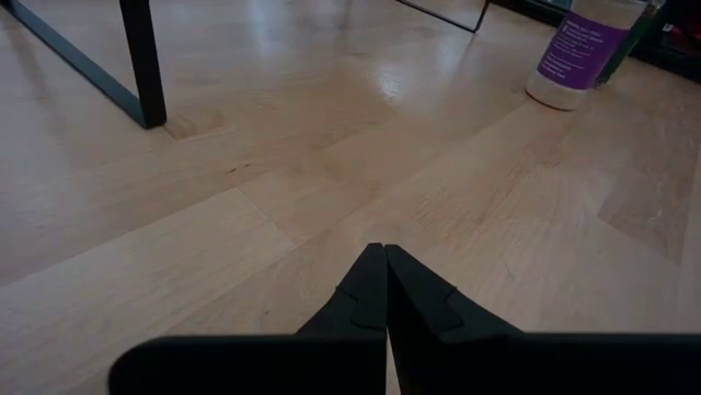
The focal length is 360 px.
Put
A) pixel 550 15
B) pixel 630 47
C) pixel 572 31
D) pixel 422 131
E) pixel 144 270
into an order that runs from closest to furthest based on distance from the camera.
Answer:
pixel 144 270, pixel 422 131, pixel 572 31, pixel 630 47, pixel 550 15

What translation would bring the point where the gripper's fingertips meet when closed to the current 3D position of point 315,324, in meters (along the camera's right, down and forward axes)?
(-0.016, 0.002, -0.049)

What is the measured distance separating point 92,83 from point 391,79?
0.669 ft

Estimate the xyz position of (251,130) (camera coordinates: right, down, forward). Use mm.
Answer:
(-57, -40, 200)

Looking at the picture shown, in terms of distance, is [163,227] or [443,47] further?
[443,47]

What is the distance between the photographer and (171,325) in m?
0.11

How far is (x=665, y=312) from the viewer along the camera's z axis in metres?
0.16

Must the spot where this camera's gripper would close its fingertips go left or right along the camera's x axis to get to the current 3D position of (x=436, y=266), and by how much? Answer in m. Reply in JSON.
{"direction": "right", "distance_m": 0.026}

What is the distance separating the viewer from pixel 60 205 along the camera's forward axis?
13.9cm

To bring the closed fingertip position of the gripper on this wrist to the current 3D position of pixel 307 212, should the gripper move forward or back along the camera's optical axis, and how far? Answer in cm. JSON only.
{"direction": "forward", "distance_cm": 5.3}

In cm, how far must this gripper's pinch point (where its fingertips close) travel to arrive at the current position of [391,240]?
5.1

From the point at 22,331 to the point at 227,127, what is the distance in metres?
0.13

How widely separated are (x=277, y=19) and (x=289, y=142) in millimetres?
204

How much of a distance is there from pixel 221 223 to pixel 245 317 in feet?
0.15

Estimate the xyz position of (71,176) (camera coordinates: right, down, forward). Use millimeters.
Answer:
(-120, -11, 150)

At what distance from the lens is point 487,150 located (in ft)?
0.78

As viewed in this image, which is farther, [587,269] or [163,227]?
[587,269]

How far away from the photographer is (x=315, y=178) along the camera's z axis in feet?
0.59

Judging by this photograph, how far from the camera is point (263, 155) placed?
18.6 centimetres

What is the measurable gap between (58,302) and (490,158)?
226 millimetres

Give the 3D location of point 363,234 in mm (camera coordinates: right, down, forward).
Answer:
(5, 15, 160)

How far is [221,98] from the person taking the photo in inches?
8.57

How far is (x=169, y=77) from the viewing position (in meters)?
0.22

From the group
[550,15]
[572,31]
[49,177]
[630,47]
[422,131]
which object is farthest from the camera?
[550,15]

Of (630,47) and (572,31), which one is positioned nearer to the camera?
(572,31)

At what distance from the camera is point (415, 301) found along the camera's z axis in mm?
70

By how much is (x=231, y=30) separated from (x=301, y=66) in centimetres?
7.9
